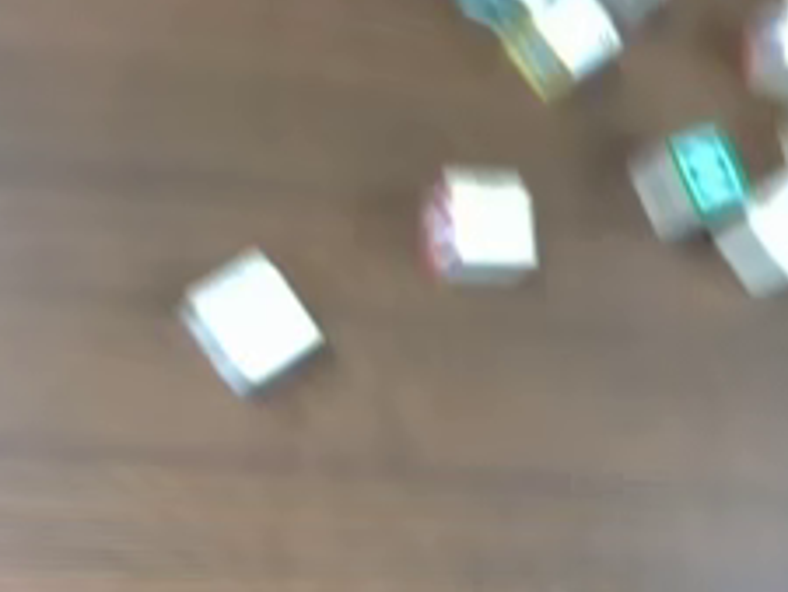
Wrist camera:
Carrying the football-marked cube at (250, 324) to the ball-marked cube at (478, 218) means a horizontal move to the right in the frame.
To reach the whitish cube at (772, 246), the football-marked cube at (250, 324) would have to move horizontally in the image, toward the right.
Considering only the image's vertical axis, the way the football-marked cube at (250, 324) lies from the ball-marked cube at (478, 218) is down.
